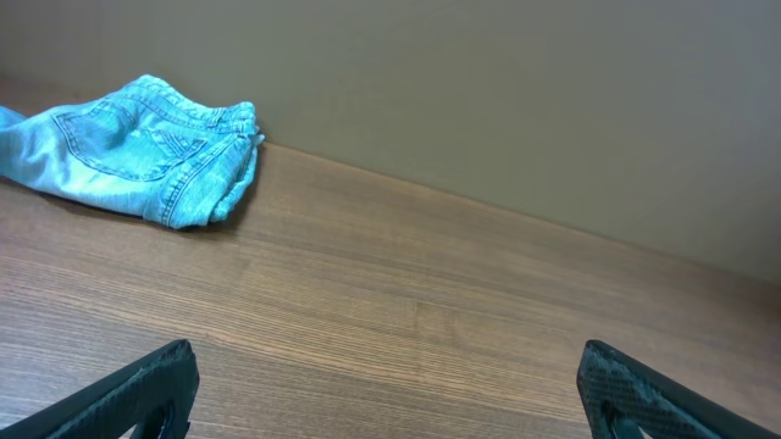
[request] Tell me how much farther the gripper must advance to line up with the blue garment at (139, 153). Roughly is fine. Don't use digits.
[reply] three hundred thirty-seven millimetres
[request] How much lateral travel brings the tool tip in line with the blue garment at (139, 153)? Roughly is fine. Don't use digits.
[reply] two hundred sixty-nine millimetres left
